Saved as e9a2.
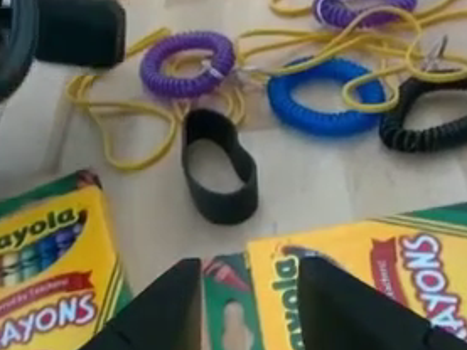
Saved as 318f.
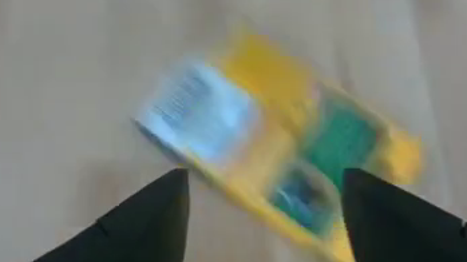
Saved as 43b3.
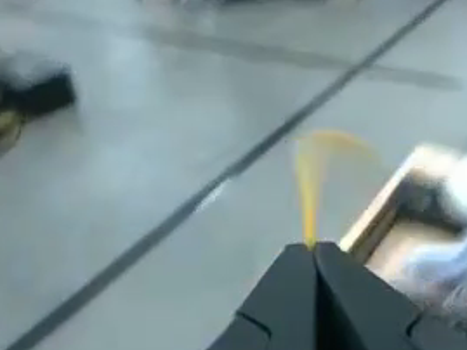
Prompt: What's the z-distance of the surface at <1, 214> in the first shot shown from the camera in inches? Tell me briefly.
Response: Looks like 9.5 inches.

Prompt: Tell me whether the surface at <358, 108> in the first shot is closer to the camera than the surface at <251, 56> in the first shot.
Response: Yes

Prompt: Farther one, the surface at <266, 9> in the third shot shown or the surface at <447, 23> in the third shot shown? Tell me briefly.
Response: Farther: the surface at <266, 9> in the third shot shown

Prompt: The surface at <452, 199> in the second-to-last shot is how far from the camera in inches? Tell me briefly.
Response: Maybe 8.4 inches.

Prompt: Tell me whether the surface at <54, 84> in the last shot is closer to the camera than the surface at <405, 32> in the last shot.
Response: Yes

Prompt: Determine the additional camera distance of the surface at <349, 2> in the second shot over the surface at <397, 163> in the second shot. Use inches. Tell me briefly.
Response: Approximately 1.4 inches.

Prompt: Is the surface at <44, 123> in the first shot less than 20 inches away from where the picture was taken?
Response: Yes

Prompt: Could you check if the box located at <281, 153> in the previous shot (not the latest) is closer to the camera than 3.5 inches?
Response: No

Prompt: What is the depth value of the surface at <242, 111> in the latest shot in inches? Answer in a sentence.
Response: It's roughly 116.0 inches from the lens.

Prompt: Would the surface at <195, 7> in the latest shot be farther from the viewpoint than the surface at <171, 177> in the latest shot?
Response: Yes

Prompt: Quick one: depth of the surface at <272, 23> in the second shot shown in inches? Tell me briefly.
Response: Maybe 9.3 inches.

